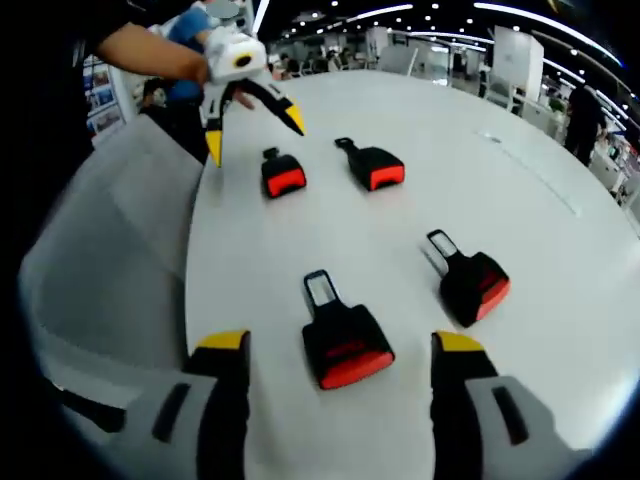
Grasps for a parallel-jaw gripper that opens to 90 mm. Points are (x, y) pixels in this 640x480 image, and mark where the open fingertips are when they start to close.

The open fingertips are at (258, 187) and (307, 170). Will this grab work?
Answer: Yes

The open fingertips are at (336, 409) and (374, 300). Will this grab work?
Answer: Yes

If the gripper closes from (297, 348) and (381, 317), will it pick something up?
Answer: Yes

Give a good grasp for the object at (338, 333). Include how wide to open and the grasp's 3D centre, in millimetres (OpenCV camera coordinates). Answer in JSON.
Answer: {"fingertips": [[288, 361], [390, 311]], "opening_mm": 79, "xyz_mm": [7, 64, 133]}

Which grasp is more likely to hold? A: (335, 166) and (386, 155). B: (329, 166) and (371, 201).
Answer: A

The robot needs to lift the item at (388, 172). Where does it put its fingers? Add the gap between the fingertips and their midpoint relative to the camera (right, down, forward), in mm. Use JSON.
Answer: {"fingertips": [[346, 160], [387, 189]], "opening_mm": 85, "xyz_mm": [42, -87, 249]}

